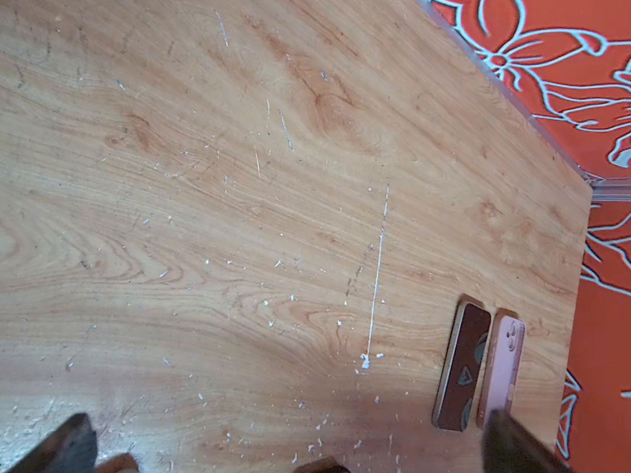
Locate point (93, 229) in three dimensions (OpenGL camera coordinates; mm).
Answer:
(-141, 4, -234)

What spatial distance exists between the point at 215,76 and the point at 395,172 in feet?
0.710

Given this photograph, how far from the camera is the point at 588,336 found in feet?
2.685

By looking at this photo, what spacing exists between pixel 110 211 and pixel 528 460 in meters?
0.241

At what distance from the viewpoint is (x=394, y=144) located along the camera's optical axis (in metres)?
0.414

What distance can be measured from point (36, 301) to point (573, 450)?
929 millimetres

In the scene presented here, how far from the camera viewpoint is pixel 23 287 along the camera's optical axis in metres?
0.213

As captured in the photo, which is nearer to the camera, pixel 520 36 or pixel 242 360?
pixel 242 360

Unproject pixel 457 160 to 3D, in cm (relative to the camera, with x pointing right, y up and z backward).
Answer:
(17.3, 9.0, -49.2)

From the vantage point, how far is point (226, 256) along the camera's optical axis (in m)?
0.297

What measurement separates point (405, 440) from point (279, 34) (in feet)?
1.376

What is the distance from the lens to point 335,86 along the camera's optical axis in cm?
35.5

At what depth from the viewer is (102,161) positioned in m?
0.234

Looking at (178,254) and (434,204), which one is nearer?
(178,254)

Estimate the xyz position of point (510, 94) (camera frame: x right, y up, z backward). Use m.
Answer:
(0.286, 0.199, -0.592)

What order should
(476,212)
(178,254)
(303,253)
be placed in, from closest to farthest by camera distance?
(178,254) → (303,253) → (476,212)

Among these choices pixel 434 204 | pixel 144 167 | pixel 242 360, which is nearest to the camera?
pixel 144 167

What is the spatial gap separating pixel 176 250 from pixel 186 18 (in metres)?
0.155

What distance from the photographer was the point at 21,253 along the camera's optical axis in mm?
211

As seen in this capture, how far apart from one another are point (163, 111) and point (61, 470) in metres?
0.224

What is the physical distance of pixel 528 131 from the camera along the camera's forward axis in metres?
0.609

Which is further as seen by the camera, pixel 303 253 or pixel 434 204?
pixel 434 204

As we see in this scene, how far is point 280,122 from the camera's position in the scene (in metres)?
0.319
